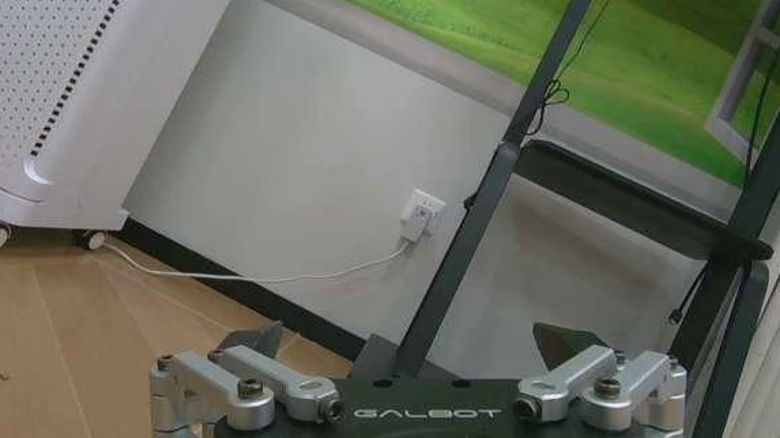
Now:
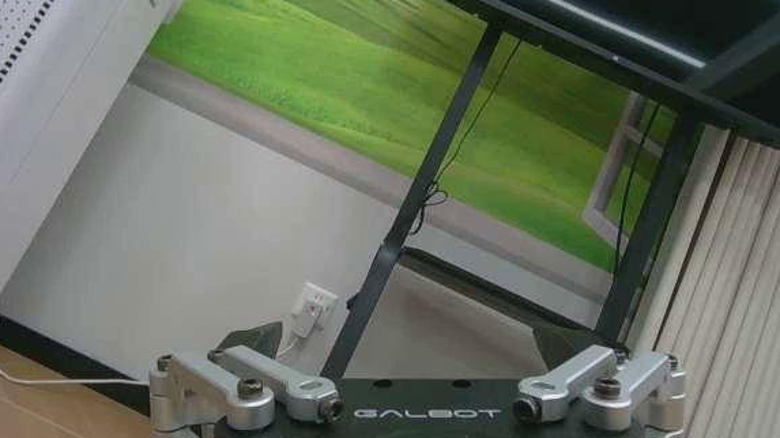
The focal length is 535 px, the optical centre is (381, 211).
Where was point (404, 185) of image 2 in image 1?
[518, 92]
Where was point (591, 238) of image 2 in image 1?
[716, 149]
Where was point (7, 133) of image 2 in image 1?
[147, 14]
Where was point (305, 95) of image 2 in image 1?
out of view
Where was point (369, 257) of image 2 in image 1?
[484, 162]
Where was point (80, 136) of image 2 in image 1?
[203, 31]
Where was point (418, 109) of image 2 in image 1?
[531, 12]
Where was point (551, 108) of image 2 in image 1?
[676, 9]
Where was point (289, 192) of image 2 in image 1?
[397, 98]
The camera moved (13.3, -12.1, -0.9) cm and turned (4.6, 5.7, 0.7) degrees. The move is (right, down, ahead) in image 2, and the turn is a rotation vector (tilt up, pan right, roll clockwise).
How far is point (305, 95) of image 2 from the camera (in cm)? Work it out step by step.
Same point in image 1: out of view, so can't triangulate
Depth ≈ 134.2 cm
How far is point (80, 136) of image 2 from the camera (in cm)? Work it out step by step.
Same point in image 1: (203, 31)
Lens distortion: small
Corrected for the turn = (203, 31) rotated by (-4.6, -5.7, -0.7) degrees = (145, 74)
Shift in x = 145 - 80 = 65 px
Pixels from centre = 145 - 381 = -236 px
Depth = (focal length × move right - pixels from centre × move ahead) / shift = (535 × 13.3 - (-236) × (-0.9)) / 65 = (7115.5 - 212.4) / 65 = 6903.1 / 65 = 106.2 cm
